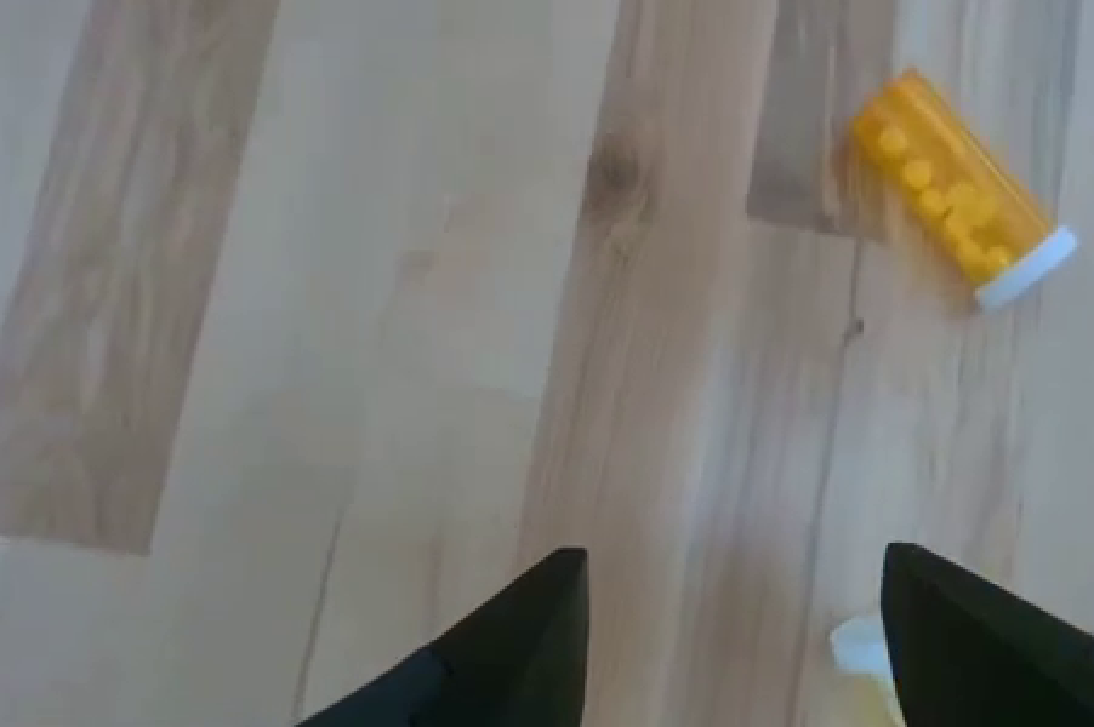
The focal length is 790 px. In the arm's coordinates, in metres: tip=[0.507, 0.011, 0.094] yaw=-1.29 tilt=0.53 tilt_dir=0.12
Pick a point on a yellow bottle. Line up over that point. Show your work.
Yellow bottle: at (959, 187)
Going straight down, the gripper lands at: (650, 574)
Gap right in the picture ≈ 0.078 m
Gap up in the picture ≈ 0.100 m
Picture right, in the arm's axes = (cos(yaw), sin(yaw)) = (cos(-1.29), sin(-1.29)) = (0.277, -0.961)
Picture up, in the arm's axes = (-sin(yaw), cos(yaw)) = (0.961, 0.277)
Move = gap right × picture right + gap up × picture up = 0.078 × (0.277, -0.961) + 0.100 × (0.961, 0.277) = (0.118, -0.047) m
Goal = tip + move = (0.507, 0.011) + (0.118, -0.047) = (0.625, -0.036) m
Distance to move = √(0.118² + (-0.047)²) = 0.127 m
Already lined up (within 0.02 m)? 0.127 ≥ 0.02, so no
